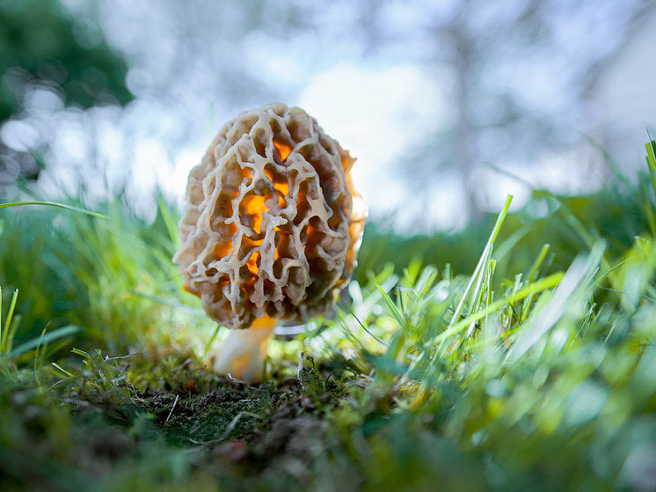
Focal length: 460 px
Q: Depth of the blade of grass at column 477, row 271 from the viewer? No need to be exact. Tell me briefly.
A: It's roughly 13 cm from the lens.
